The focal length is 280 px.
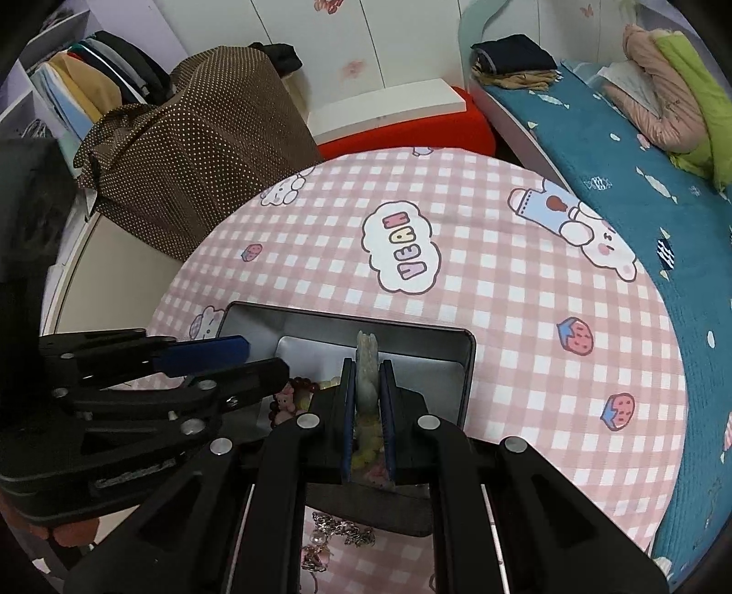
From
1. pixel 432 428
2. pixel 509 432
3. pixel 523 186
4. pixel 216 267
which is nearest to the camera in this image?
pixel 432 428

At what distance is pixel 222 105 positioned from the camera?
48.1 centimetres

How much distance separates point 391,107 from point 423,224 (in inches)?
37.01

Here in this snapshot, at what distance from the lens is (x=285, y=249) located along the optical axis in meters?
0.262

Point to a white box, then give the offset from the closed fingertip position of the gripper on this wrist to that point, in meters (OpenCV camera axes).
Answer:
[393,110], offset (0.103, -0.733, 0.756)

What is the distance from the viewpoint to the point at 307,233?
0.263 m

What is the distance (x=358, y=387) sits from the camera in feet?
0.358

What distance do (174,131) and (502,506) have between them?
69.4cm

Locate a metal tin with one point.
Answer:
[464,361]

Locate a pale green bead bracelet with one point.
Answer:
(367, 361)

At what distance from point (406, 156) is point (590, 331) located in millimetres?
241

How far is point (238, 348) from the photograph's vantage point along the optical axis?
151 mm

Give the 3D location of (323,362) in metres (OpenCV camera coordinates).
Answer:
(-0.030, 0.047, 0.200)

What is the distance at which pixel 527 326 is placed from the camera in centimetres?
17.0

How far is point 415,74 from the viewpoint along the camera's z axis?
952mm

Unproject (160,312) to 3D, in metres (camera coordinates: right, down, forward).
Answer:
(-0.256, 0.019, 0.286)

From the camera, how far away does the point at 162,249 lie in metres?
0.757

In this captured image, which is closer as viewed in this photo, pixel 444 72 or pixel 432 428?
pixel 432 428

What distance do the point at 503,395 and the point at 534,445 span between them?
0.041 m

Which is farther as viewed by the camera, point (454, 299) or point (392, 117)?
point (392, 117)
